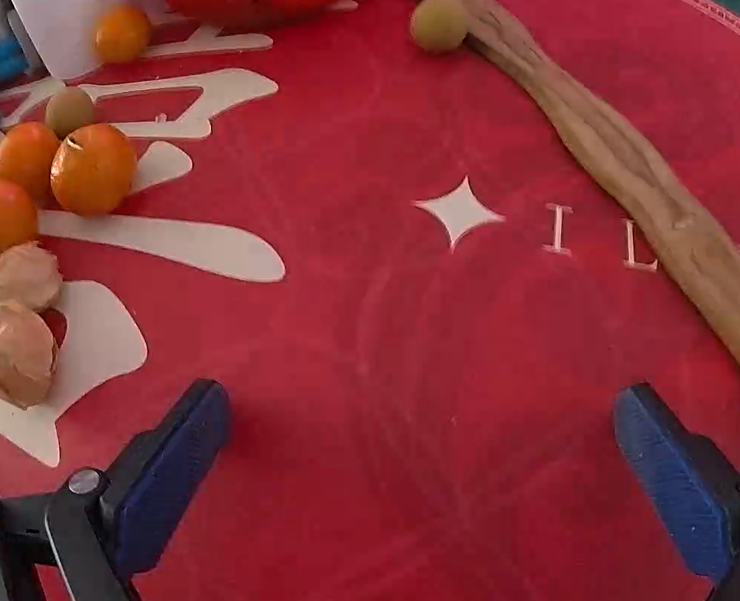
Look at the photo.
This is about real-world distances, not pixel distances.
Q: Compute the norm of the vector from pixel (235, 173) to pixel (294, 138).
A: about 2.6 cm
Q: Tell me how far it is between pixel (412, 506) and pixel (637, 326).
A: about 8.2 cm
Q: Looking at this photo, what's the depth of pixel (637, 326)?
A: about 12.0 cm
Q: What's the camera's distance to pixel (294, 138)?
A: about 16.6 cm
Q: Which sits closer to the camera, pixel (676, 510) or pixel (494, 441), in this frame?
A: pixel (676, 510)
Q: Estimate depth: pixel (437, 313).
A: about 12.9 cm
